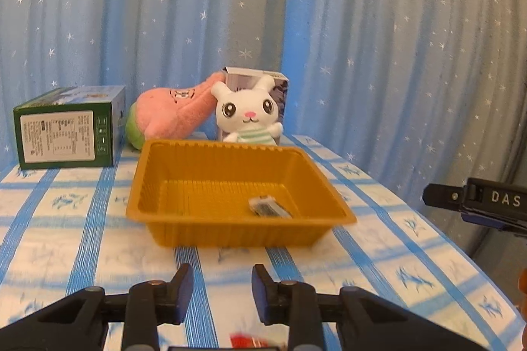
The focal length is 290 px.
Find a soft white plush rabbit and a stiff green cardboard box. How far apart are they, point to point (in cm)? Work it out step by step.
Soft white plush rabbit: at (247, 114), depth ≈ 51.8 cm
Stiff green cardboard box: at (68, 126), depth ≈ 45.6 cm
Difference across the image ≈ 32.8 cm
Depth difference = 51.8 - 45.6 = 6.2 cm
Distance = √(difference across the image² + depth difference²) = √(32.8² + 6.2²) = 33.4 cm
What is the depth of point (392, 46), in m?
0.676
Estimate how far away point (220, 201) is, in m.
0.443
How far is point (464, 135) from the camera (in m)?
0.846
